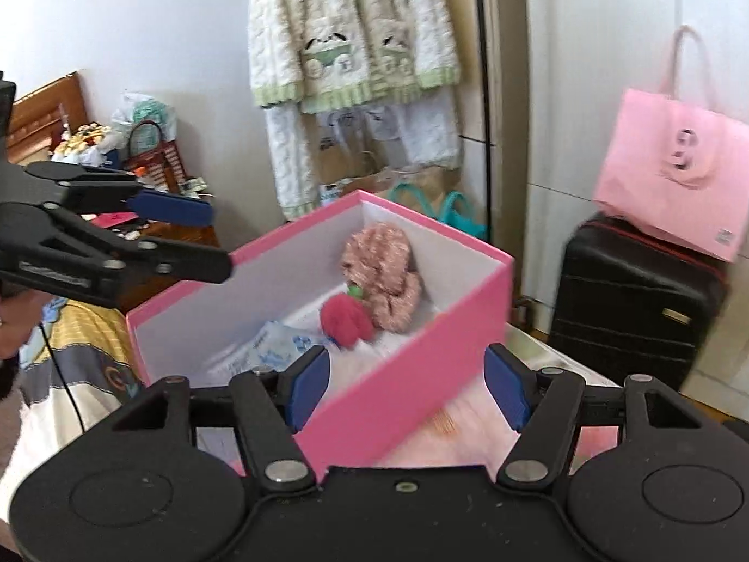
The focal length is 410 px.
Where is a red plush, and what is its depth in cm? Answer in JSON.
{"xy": [344, 319], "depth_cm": 37.6}
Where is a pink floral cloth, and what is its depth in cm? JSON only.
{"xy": [382, 269], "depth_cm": 40.8}
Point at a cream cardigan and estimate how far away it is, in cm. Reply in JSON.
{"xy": [350, 2], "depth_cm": 82.1}
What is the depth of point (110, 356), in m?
0.81
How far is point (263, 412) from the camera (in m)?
0.08
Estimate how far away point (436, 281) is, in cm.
41.3
